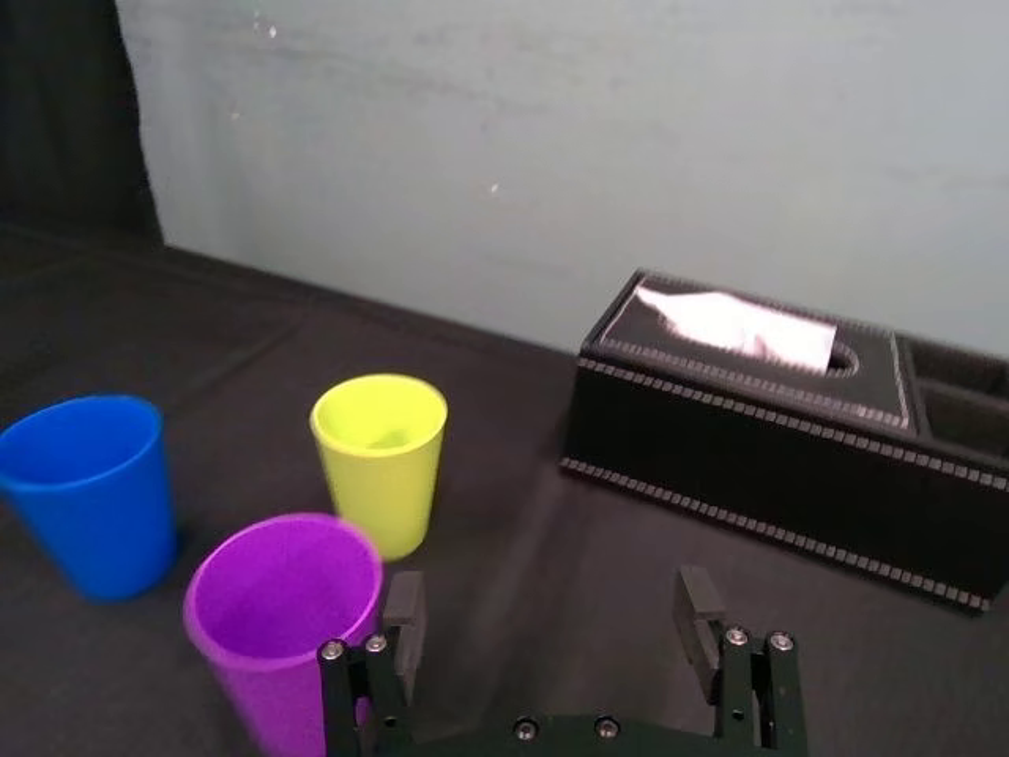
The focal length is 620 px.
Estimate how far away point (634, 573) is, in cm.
33.6
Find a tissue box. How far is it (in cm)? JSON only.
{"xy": [871, 464], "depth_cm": 30.8}
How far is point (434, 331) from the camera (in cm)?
53.4
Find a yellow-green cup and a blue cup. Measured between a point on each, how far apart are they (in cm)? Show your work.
Yellow-green cup: at (376, 425), depth: about 33.5 cm
Blue cup: at (82, 464), depth: about 29.9 cm
Gap in the image plane: about 13.7 cm
Depth gap = 33.5 - 29.9 = 3.6 cm
Distance = sqrt(gap in the image plane^2 + depth gap^2) = sqrt(13.7^2 + 3.6^2) = 14.2 cm
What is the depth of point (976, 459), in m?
0.287
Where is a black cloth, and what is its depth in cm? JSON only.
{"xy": [547, 566], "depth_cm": 33.4}
